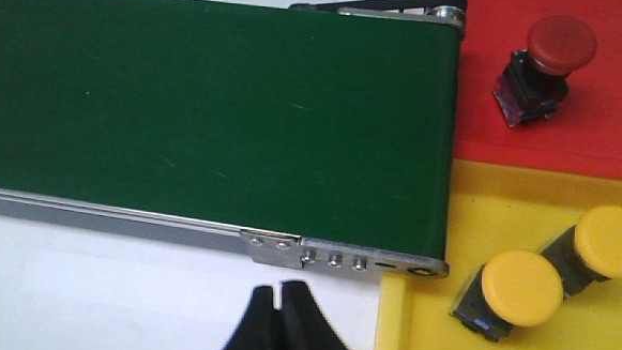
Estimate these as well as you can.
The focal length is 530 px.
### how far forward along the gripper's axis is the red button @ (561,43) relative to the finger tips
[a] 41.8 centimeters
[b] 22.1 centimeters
b

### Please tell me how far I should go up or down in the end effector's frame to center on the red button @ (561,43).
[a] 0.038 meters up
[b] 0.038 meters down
a

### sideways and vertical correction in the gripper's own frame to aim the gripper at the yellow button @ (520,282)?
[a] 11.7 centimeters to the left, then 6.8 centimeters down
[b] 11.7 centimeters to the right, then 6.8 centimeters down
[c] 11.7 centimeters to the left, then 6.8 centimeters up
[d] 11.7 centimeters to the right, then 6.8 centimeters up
b

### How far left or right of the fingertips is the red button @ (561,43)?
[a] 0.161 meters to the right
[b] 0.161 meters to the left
a

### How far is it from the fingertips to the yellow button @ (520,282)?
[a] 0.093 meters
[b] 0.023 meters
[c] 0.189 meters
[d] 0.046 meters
c

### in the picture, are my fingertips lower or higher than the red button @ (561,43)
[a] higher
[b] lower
b

